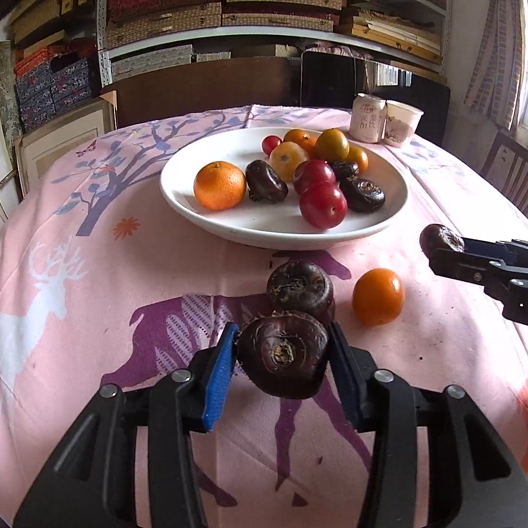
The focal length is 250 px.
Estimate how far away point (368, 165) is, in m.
0.283
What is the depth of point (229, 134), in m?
0.304
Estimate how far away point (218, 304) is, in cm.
16.4
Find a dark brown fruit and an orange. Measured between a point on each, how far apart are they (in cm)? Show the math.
Dark brown fruit: at (281, 349), depth ≈ 9.9 cm
Orange: at (220, 184), depth ≈ 19.2 cm
Offset across the image ≈ 11.3 cm
Depth offset = 19.2 − 9.9 = 9.3 cm
Straight-line distance = √(offset across the image² + depth offset²) = √(11.3² + 9.3²) = 14.6 cm
